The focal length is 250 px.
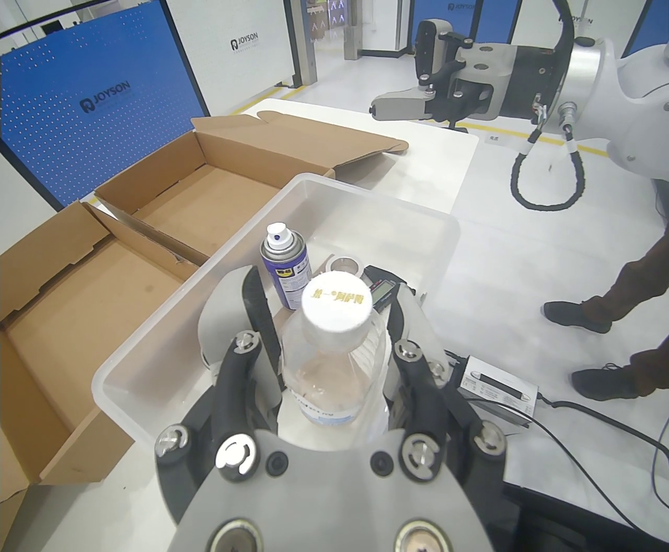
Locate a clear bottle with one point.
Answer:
(334, 370)

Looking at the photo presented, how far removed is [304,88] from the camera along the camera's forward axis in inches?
111.93

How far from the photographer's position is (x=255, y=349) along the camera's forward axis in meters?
0.092

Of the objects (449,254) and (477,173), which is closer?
(449,254)

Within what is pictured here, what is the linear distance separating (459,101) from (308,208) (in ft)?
0.656

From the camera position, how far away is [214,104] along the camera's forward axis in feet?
7.600

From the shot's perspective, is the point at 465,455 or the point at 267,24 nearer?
the point at 465,455

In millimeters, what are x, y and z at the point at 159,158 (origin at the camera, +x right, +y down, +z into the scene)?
(-307, -233, 436)

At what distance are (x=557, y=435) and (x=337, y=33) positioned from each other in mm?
5096

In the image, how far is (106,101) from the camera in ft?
5.377

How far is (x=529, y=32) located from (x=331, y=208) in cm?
478.7

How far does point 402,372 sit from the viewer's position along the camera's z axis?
85 mm

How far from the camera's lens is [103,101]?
1.624m

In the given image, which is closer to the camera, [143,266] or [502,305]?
[143,266]

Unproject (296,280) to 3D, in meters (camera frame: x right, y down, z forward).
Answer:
(-0.034, -0.006, 0.257)

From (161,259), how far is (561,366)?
51.15 inches

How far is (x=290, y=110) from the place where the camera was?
658mm

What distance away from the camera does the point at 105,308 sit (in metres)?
0.323
